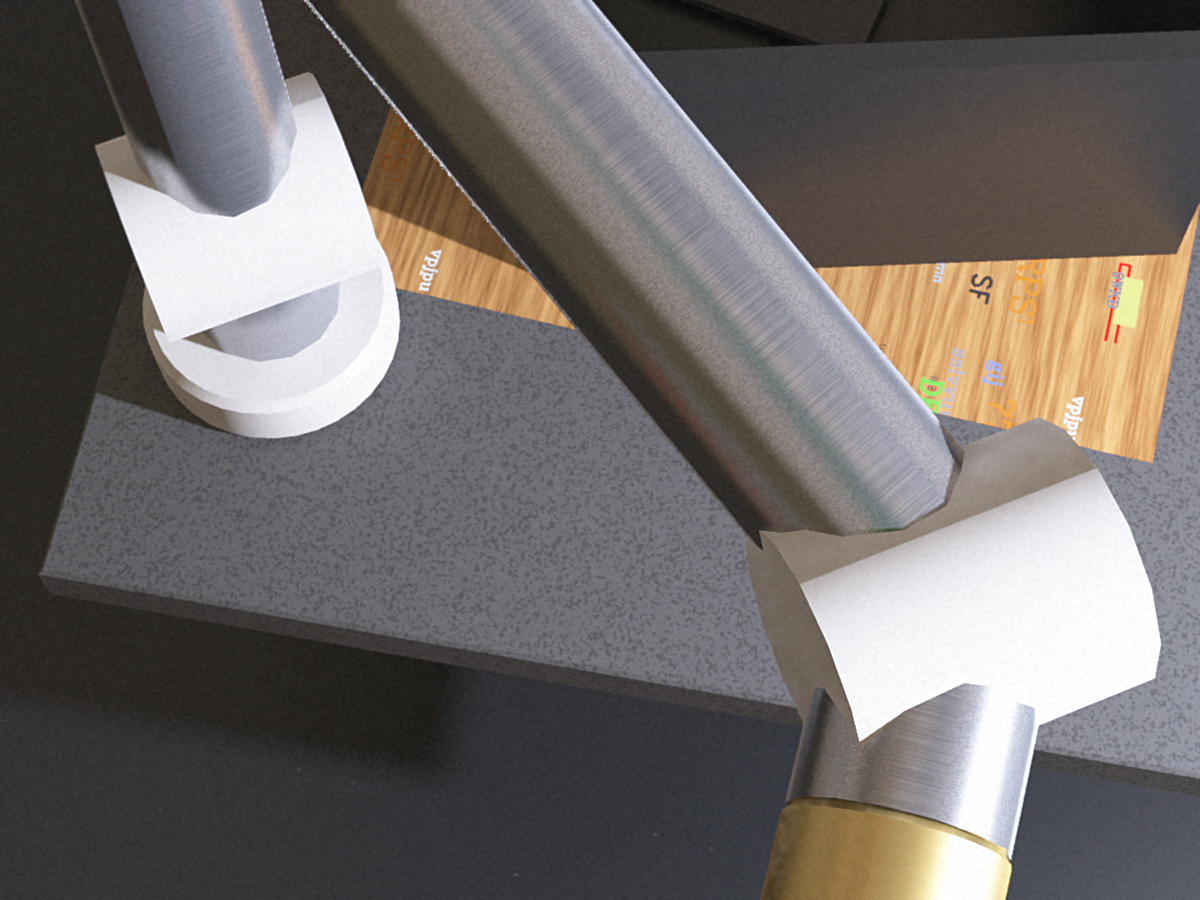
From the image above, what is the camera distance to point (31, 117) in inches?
72.78

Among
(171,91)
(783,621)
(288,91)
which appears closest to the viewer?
(783,621)

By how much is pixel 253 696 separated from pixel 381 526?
2.082ft

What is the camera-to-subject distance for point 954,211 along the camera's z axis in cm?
105.8

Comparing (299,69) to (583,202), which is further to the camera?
(299,69)

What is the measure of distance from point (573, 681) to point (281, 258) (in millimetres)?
235

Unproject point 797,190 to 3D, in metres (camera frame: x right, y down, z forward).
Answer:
(0.088, -0.115, 1.035)

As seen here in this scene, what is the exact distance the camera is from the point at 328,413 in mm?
1060

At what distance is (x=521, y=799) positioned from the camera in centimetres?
162.2

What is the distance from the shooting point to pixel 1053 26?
1.152 meters

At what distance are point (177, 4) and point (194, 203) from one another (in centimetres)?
10.4

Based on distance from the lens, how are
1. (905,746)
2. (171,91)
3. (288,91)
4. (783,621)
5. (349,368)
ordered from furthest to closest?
(349,368), (288,91), (171,91), (783,621), (905,746)

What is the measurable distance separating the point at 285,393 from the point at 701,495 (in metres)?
0.193

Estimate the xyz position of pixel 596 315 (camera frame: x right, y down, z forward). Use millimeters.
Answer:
(-1, -40, 689)

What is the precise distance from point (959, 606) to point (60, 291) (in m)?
1.247

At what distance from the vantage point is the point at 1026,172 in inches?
40.46

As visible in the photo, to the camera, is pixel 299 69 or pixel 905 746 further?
pixel 299 69

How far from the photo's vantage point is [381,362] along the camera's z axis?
1068mm

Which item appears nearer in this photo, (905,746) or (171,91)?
(905,746)

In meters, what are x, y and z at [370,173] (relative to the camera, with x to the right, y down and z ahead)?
(-0.111, -0.134, 1.127)

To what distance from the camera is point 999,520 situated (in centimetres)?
67.2

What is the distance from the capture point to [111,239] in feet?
5.917

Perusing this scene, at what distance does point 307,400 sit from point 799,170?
0.241m
